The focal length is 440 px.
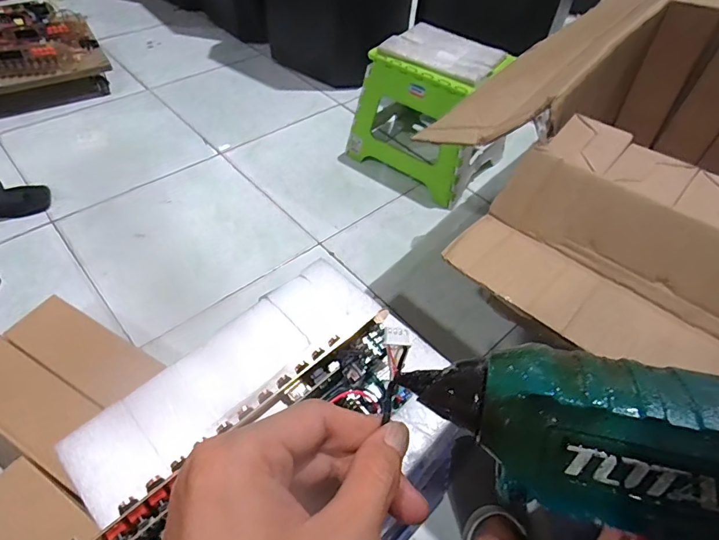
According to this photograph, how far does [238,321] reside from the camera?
42.8 centimetres

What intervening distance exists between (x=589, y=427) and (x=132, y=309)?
80.6 cm

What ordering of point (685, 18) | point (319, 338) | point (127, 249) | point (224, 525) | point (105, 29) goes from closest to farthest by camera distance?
point (224, 525) < point (319, 338) < point (685, 18) < point (127, 249) < point (105, 29)

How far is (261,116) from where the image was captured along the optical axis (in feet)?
3.95

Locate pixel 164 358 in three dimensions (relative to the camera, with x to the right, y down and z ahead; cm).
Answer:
(-32.1, 14.6, 72.6)

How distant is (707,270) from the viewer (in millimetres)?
425

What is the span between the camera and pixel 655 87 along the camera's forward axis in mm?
797

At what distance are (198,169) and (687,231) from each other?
95.5 cm

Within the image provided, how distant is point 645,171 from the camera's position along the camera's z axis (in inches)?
18.92

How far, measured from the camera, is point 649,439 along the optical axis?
144mm

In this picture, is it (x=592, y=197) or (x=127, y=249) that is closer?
(x=592, y=197)

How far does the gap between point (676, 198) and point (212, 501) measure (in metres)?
0.51

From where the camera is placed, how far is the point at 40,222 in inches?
36.14

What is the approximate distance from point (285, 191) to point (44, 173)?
55.4 centimetres

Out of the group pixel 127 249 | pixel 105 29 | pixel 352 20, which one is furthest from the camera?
pixel 105 29

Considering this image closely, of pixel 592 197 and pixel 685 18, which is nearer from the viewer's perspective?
pixel 592 197

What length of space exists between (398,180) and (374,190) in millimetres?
69

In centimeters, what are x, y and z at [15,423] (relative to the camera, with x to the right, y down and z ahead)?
(-45.2, 20.1, 57.9)

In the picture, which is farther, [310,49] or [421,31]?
[310,49]

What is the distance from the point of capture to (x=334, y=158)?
110.4 centimetres

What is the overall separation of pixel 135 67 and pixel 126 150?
0.40m

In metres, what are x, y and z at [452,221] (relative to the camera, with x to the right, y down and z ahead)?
(0.208, -0.108, 0.986)

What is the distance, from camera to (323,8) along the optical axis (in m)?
1.25
